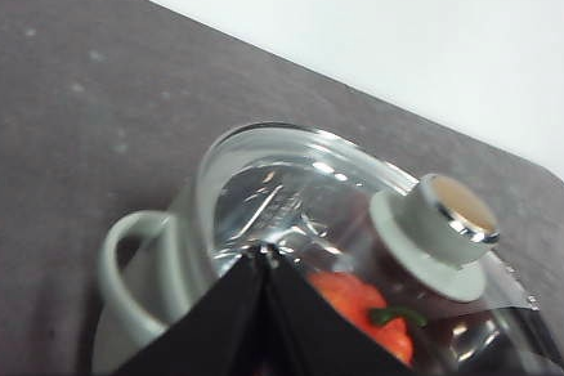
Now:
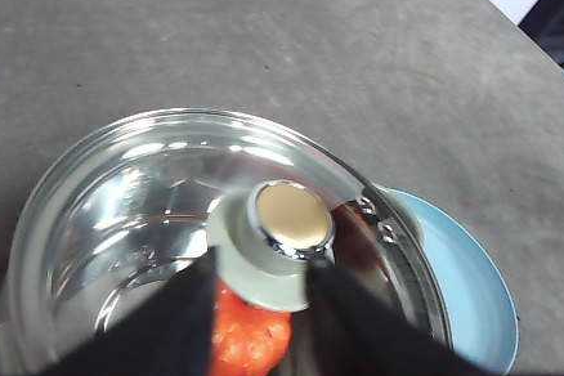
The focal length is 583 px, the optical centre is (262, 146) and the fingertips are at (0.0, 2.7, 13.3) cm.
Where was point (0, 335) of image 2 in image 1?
[171, 224]
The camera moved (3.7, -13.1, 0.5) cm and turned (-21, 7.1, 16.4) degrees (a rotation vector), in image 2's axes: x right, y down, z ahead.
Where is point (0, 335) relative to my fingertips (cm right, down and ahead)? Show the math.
Match in image 1: (171, 224)
Lens distortion: small
With the camera's turn undone = (171, 224) rotated by (21, -7.1, -16.4) degrees = (90, 44)
Disparity in y = 44 - 335 = -291 px
Pixels from centre = 44 - 146 = -102 px
Depth = (focal length * move down - pixels from centre * move ahead) / disparity = (583 * (-13.1) - (-102) * 0.5) / (-291) = (-7637.3 - (-51)) / (-291) = -7586.3 / (-291) = 26.1 cm
Right of the camera = (x - centre x) * depth / focal length = (0 - 262) * 26.1 / 583 = -11.7 cm
Down from the camera = (y - centre y) * depth / focal length = (335 - 146) * 26.1 / 583 = 8.5 cm
Offset = (right, down, depth) - fingertips = (-11.7, 8.5, 26.1) - (0.0, 2.7, 13.3) = (-11.7, 5.8, 12.8) cm
Would closing now pinch that exact spot? no
